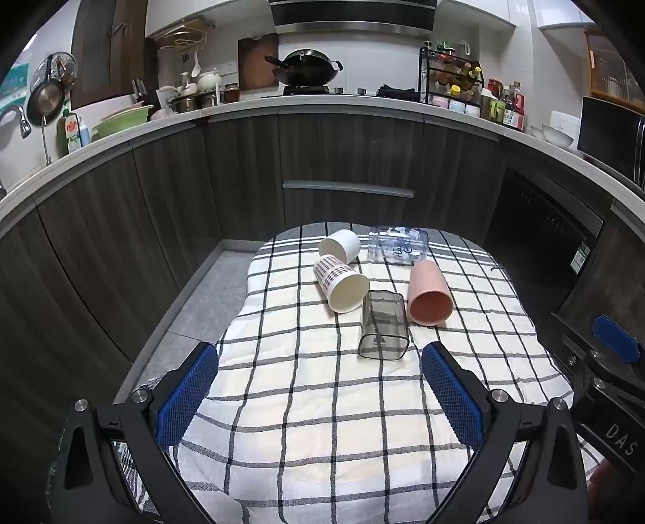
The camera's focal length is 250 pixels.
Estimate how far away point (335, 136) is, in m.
0.916
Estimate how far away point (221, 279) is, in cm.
123.9
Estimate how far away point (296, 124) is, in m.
0.901
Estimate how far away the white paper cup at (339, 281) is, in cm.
38.8
